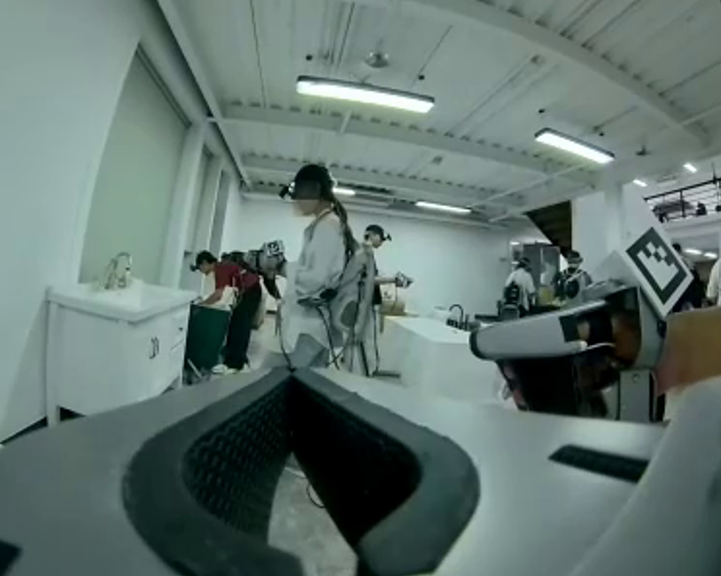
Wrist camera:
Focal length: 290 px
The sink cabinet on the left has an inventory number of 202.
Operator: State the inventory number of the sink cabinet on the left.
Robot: The sink cabinet's inventory number is 202.
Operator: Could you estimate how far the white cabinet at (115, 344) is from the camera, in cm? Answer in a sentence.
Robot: As far as I can tell, the white cabinet at (115, 344) is 108 centimetres from the camera.
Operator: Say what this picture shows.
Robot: A wide-angle view past dark gripper fingers shows several people with head-mounted gear working in a white room with sinks and cabinets.
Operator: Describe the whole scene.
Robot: The camera looks past a gripper into a bright, white-walled room with strip lights on a ribbed ceiling. Several people wearing headgear stand or bend around the room, with a white sink cabinet on the left. On the right, a device carrying a black-and-white square marker is close to the camera.
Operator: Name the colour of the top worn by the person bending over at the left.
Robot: Dark red
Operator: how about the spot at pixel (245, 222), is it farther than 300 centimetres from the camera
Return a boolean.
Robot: True
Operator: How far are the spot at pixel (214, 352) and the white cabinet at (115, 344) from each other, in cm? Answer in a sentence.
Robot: Between the spot at pixel (214, 352) and the white cabinet at (115, 344), the distance is 139 centimetres.
